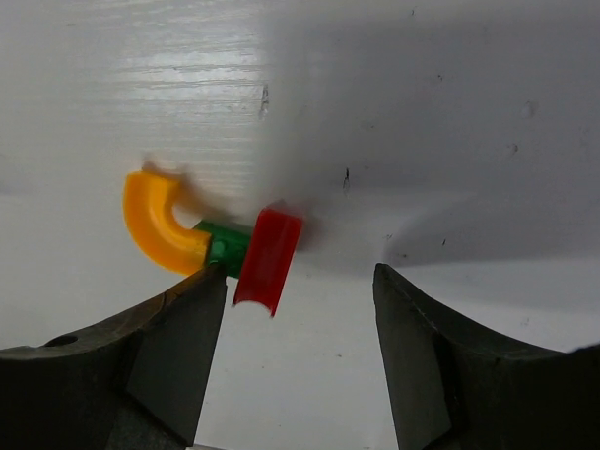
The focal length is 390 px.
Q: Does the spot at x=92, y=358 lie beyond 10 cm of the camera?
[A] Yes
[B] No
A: B
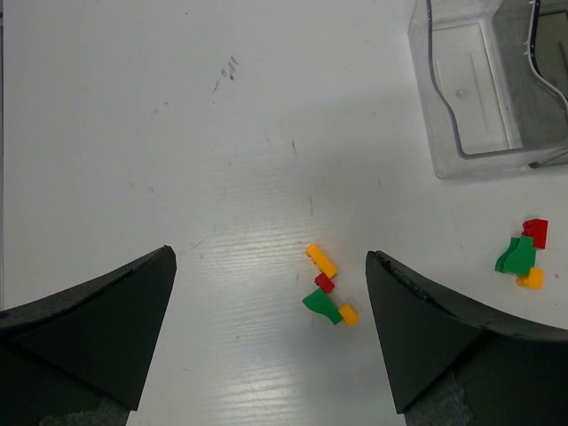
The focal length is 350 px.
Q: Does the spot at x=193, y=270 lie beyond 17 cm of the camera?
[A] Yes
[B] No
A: A
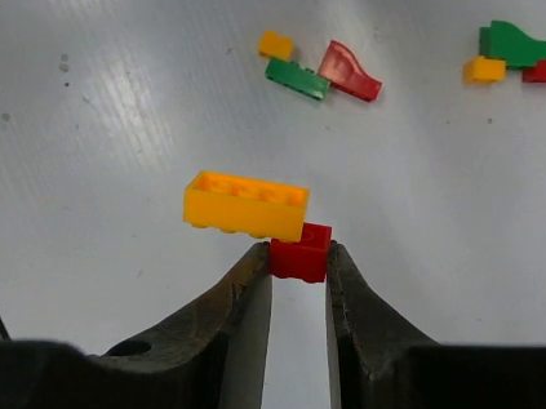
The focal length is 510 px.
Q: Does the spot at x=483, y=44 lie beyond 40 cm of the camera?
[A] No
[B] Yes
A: A
